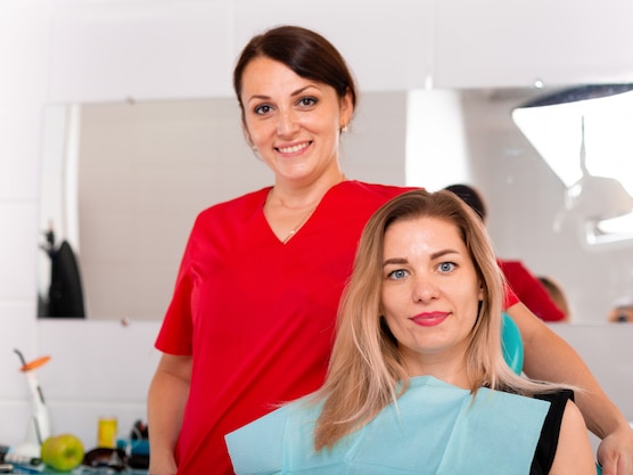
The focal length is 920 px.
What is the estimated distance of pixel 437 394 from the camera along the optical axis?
4.54 ft

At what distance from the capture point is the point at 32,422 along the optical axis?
2.38 metres

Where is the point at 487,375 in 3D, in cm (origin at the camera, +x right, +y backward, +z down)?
(26, -139, 21)

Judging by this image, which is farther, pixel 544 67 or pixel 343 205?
pixel 544 67

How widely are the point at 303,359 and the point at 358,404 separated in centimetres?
13

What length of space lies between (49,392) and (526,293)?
1.30m

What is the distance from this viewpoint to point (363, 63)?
7.57ft

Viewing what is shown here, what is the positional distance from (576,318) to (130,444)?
3.65ft

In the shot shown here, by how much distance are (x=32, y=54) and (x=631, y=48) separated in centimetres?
160

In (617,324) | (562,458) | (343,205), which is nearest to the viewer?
(562,458)

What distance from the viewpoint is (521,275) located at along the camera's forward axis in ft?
7.07

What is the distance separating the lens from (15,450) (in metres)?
2.34

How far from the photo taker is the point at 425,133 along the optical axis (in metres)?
2.25

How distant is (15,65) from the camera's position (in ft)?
8.47

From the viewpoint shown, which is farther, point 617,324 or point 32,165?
point 32,165

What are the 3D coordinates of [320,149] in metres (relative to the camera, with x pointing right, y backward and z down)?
(0.01, -1.58, -0.15)

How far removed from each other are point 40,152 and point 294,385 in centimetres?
137

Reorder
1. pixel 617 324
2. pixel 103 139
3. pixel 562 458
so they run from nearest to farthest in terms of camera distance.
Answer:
pixel 562 458, pixel 617 324, pixel 103 139

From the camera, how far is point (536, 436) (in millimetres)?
1267

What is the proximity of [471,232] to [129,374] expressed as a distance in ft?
4.27

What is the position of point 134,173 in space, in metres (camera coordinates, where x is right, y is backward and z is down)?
(-0.49, -2.48, -0.17)

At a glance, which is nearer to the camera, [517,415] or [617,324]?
[517,415]

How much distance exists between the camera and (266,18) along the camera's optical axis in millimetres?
2391
